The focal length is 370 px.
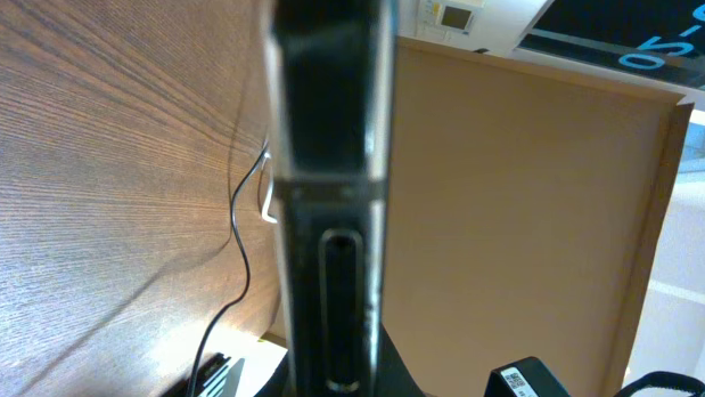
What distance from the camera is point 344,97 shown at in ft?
0.150

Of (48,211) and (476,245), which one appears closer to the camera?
(48,211)

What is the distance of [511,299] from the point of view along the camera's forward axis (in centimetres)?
88.0

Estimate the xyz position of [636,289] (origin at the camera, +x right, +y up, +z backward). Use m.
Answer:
(0.636, -0.203, -0.823)

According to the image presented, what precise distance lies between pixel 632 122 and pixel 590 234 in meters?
0.280

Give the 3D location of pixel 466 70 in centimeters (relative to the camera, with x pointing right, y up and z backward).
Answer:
(28.4, 32.0, -92.2)

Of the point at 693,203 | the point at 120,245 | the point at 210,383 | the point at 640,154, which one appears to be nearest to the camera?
the point at 120,245

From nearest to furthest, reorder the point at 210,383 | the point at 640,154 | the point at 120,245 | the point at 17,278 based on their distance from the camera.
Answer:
the point at 17,278
the point at 120,245
the point at 210,383
the point at 640,154

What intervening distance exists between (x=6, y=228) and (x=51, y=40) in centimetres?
10.3

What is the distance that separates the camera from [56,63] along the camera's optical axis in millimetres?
198

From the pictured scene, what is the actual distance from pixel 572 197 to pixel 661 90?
1.058ft

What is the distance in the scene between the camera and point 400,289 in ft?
2.987

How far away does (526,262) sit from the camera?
0.879 m

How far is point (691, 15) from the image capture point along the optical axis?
647 mm

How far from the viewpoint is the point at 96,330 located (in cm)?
28.8

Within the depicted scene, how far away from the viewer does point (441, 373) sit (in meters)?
0.893

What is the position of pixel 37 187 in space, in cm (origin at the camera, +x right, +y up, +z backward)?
(-17.9, 0.6, -20.6)

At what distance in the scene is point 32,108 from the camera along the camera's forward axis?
19.2cm

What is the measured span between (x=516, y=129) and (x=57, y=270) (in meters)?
0.910

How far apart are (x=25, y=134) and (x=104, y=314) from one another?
0.534 feet

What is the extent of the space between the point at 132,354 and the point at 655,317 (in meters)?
1.862

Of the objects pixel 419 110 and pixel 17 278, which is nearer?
pixel 17 278

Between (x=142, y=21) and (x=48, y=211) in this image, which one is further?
(x=142, y=21)
